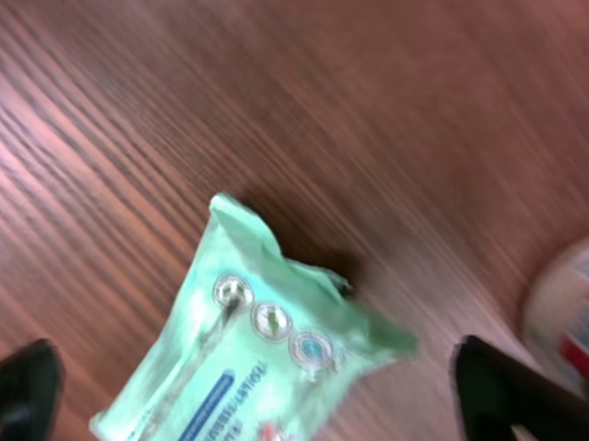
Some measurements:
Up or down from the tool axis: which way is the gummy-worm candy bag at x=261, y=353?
In the tool frame, pointing straight at the gummy-worm candy bag at x=261, y=353 requires the gripper to move down.

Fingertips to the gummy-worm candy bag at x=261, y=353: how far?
Around 4.3 cm to the gummy-worm candy bag at x=261, y=353.

